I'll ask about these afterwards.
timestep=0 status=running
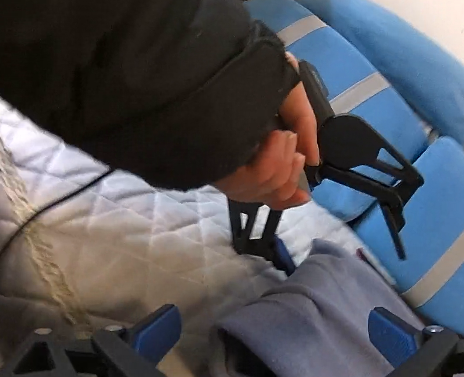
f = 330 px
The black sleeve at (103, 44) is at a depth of 0.104 m.
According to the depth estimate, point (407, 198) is 0.228 m from the camera.
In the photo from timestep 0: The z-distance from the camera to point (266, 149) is 0.165 m.
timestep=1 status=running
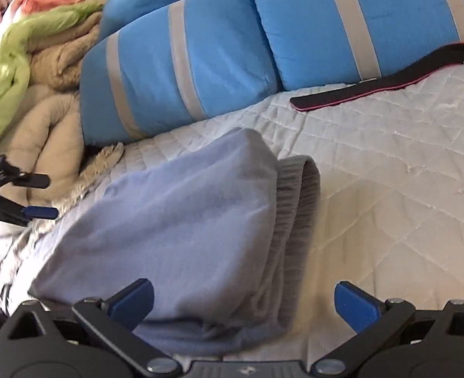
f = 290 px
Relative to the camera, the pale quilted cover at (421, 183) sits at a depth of 0.209 m.
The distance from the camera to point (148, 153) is 0.649 m.
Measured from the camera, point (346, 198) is 0.238 m away.
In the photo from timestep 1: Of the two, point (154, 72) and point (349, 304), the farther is point (154, 72).
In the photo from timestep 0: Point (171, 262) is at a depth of 0.199 m.
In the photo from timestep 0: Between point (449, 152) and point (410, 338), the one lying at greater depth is point (449, 152).
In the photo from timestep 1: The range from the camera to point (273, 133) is 0.434 m.
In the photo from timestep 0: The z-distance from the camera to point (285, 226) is 0.379 m.
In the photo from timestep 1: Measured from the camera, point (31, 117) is 0.640 m away.
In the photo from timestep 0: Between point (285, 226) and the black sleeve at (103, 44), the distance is 0.312 m.
